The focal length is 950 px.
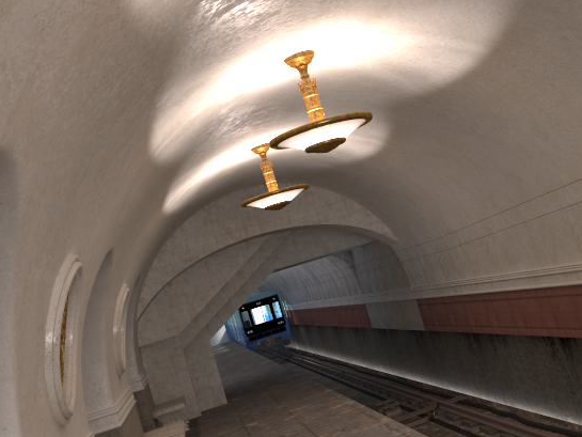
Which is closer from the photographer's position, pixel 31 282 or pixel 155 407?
pixel 31 282

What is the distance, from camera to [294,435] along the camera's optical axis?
13109 mm

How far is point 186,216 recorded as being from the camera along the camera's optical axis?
1746 centimetres

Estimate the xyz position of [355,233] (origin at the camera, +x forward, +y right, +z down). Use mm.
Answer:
(21058, 1432, 331)

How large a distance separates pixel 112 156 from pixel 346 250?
633 inches

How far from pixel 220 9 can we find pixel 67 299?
264 cm

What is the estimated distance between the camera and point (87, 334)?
37.1 ft

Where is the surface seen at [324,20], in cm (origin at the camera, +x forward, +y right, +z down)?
(798, 28, -167)

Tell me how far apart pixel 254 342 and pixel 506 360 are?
97.1ft

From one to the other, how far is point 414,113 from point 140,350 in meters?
9.76

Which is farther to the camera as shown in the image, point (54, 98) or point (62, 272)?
point (62, 272)

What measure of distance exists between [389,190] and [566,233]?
5487 millimetres

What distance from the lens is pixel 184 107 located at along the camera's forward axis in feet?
27.6

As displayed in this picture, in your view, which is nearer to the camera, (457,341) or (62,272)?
(62,272)

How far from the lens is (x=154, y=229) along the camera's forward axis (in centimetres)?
1411

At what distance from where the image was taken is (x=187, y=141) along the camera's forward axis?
33.4 ft

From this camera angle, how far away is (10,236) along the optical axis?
16.4 ft

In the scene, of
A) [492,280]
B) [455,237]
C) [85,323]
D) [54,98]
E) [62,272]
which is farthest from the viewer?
[455,237]

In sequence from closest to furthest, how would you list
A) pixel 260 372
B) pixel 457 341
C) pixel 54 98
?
pixel 54 98
pixel 457 341
pixel 260 372

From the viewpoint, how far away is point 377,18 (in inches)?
322

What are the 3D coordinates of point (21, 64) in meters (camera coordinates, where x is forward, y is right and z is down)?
(3.86, -1.06, -0.61)

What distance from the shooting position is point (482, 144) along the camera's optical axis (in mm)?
11347

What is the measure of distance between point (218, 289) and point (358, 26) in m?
11.3
